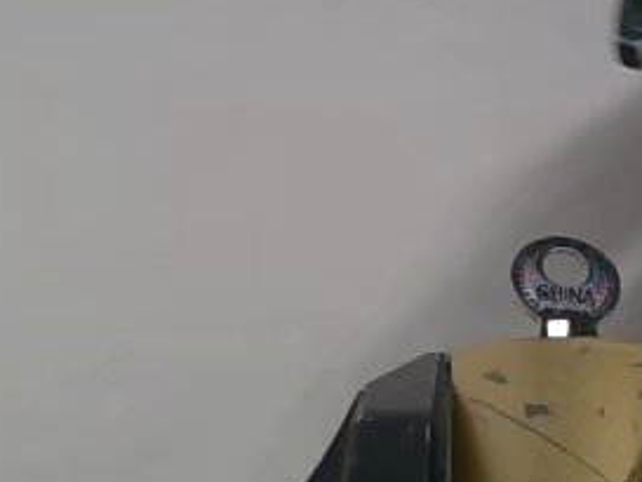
Quick one: depth of the small silver key seen at [565, 288]? No need to be exact.
=> 11 cm
Who's closer to the camera, pixel [610, 288] or pixel [328, 454]?
=> pixel [328, 454]
Estimate, in the real 3D scene, the distance from the brass padlock seen at [560, 469] to the small silver key seen at [565, 288]. No need to be exact.
=> 3 cm
What depth would a depth sensor at the camera report for pixel [485, 473]? No need to be exact.
=> 9 cm
For pixel [386, 255] and pixel [426, 457], how much farther from the camera is the first? No need to be exact.
=> 17 cm
